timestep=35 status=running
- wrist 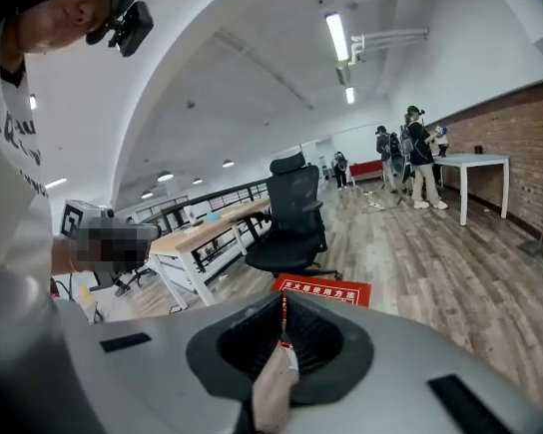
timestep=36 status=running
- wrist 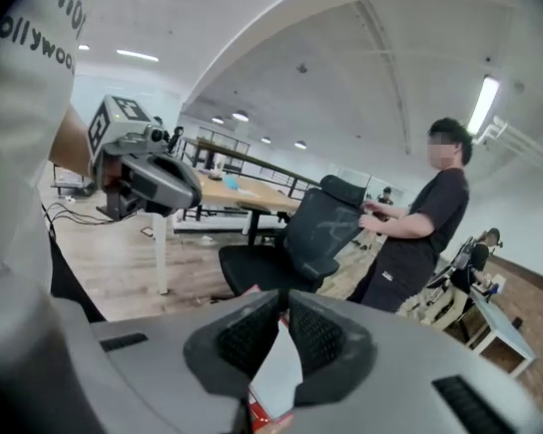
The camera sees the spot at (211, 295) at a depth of 3 feet.
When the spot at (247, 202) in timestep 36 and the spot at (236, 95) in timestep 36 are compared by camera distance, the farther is the spot at (236, 95) in timestep 36.
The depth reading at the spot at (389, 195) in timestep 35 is 9 feet.
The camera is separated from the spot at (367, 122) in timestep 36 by 11 feet.
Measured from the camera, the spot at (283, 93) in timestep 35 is 12 feet away.
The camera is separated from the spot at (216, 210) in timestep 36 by 7 feet.
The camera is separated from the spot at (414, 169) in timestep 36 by 12 feet.
